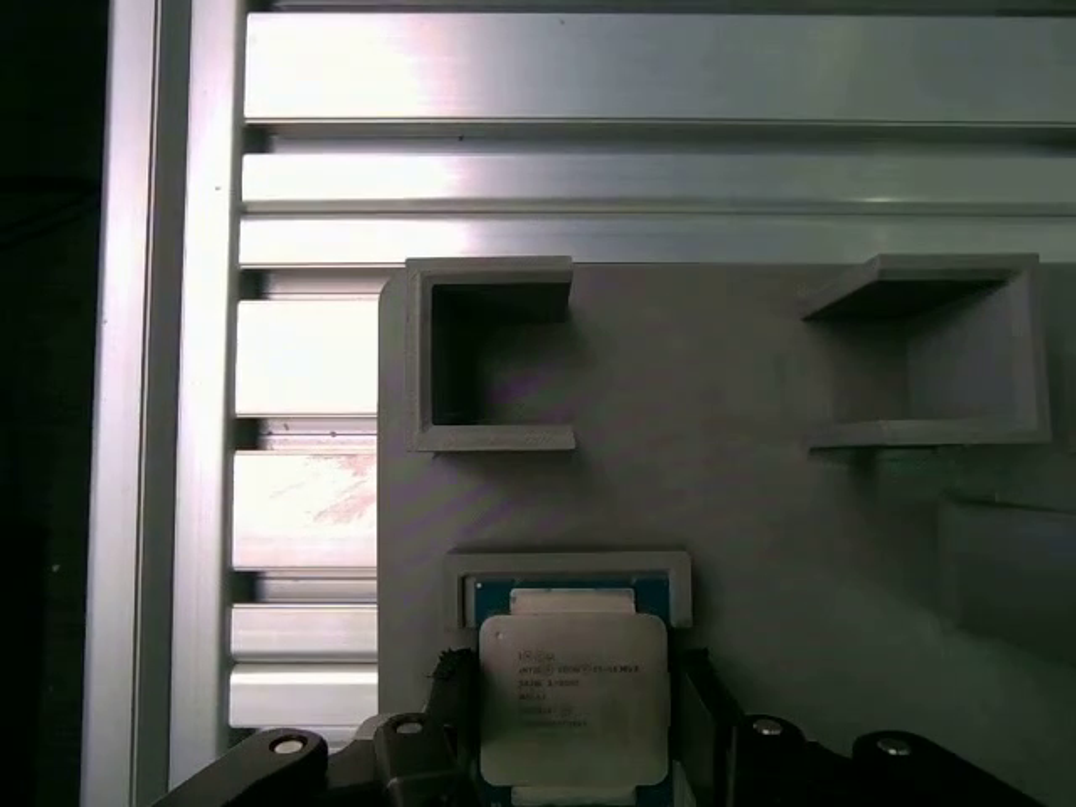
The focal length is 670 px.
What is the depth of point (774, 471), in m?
0.168
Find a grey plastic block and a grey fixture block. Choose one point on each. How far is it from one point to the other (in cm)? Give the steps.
Grey plastic block: pixel (464, 570), depth ≈ 15.3 cm
Grey fixture block: pixel (932, 337), depth ≈ 15.7 cm
Difference in the image plane ≈ 12.3 cm
Depth difference = 15.7 - 15.3 = 0.4 cm
Total distance = √(difference in the image plane² + depth difference²) = √(12.3² + 0.4²) = 12.3 cm
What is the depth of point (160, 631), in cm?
17.2
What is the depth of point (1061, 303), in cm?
17.1
